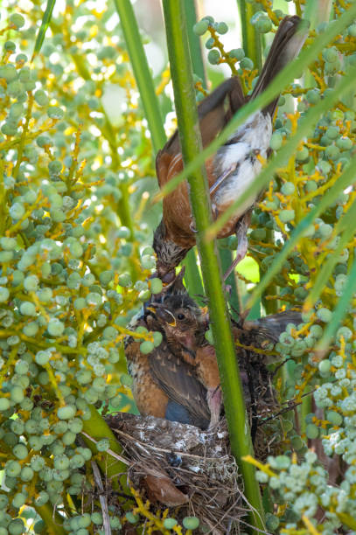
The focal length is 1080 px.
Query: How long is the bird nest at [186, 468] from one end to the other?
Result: I'd say 14.5 centimeters.
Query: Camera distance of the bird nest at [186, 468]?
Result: Approximately 95.3 centimeters.
